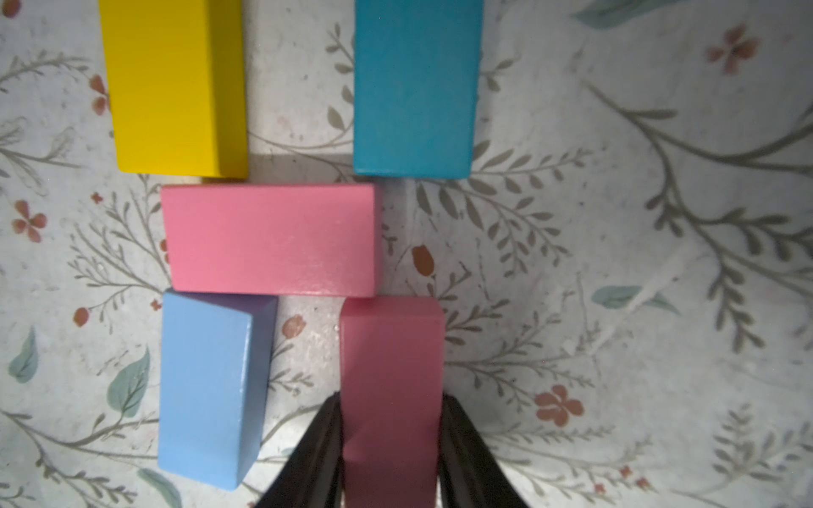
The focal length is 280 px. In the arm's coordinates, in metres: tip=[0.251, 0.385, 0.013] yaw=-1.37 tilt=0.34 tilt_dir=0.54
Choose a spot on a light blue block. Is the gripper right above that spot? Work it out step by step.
Light blue block: pixel (211, 392)
Going straight down, the gripper lands at: (396, 411)
Offset right in the image ~ -0.057 m
Offset up in the image ~ 0.010 m
Image right, in the arm's axes = (cos(yaw), sin(yaw)) = (cos(-1.37), sin(-1.37)) = (0.199, -0.980)
Image up, in the arm's axes = (-sin(yaw), cos(yaw)) = (0.980, 0.199)
Move = offset right * image right + offset up * image up = -0.057 * (0.199, -0.980) + 0.010 * (0.980, 0.199) = (-0.002, 0.058) m
Target = tip + move = (0.251, 0.385) + (-0.002, 0.058) = (0.249, 0.443) m
Length of the move = sqrt((-0.002)**2 + 0.058**2) = 0.058 m
Lined up (within 0.02 m)? 0.058 >= 0.02, so no
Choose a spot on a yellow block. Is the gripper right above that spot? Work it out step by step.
Yellow block: pixel (176, 88)
Going straight down, the gripper lands at: (396, 411)
Offset right in the image ~ -0.057 m
Offset up in the image ~ 0.091 m
Image right, in the arm's axes = (cos(yaw), sin(yaw)) = (cos(-1.37), sin(-1.37)) = (0.199, -0.980)
Image up, in the arm's axes = (-sin(yaw), cos(yaw)) = (0.980, 0.199)
Move = offset right * image right + offset up * image up = -0.057 * (0.199, -0.980) + 0.091 * (0.980, 0.199) = (0.078, 0.074) m
Target = tip + move = (0.251, 0.385) + (0.078, 0.074) = (0.329, 0.459) m
Length of the move = sqrt(0.078**2 + 0.074**2) = 0.108 m
Lined up (within 0.02 m)? 0.108 >= 0.02, so no
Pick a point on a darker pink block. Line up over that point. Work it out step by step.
Darker pink block: pixel (392, 352)
Going straight down, the gripper lands at: (396, 411)
Offset right in the image ~ -0.001 m
Offset up in the image ~ 0.026 m
Image right, in the arm's axes = (cos(yaw), sin(yaw)) = (cos(-1.37), sin(-1.37)) = (0.199, -0.980)
Image up, in the arm's axes = (-sin(yaw), cos(yaw)) = (0.980, 0.199)
Move = offset right * image right + offset up * image up = -0.001 * (0.199, -0.980) + 0.026 * (0.980, 0.199) = (0.025, 0.006) m
Target = tip + move = (0.251, 0.385) + (0.025, 0.006) = (0.276, 0.391) m
Length of the move = sqrt(0.025**2 + 0.006**2) = 0.026 m
Lined up already (within 0.02 m)? 0.026 >= 0.02, so no
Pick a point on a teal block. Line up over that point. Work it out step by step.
Teal block: pixel (415, 88)
Going straight down, the gripper lands at: (396, 411)
Offset right in the image ~ 0.005 m
Offset up in the image ~ 0.090 m
Image right, in the arm's axes = (cos(yaw), sin(yaw)) = (cos(-1.37), sin(-1.37)) = (0.199, -0.980)
Image up, in the arm's axes = (-sin(yaw), cos(yaw)) = (0.980, 0.199)
Move = offset right * image right + offset up * image up = 0.005 * (0.199, -0.980) + 0.090 * (0.980, 0.199) = (0.089, 0.013) m
Target = tip + move = (0.251, 0.385) + (0.089, 0.013) = (0.340, 0.398) m
Length of the move = sqrt(0.089**2 + 0.013**2) = 0.090 m
Lined up already (within 0.02 m)? 0.090 >= 0.02, so no
